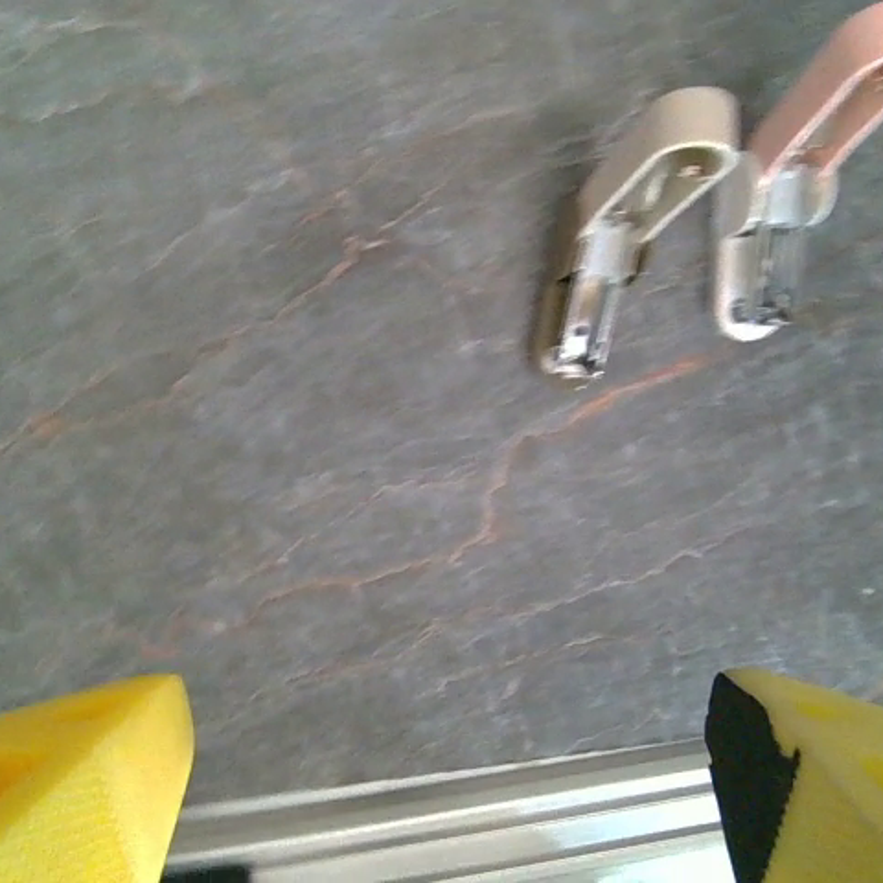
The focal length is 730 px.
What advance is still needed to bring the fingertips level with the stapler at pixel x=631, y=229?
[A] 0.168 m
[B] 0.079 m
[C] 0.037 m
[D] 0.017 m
[A] 0.168 m
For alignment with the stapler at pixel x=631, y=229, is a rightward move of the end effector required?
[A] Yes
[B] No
[A] Yes
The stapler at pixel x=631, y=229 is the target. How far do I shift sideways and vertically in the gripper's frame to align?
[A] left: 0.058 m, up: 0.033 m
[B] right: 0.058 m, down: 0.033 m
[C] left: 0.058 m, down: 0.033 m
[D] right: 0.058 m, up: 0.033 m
[D] right: 0.058 m, up: 0.033 m
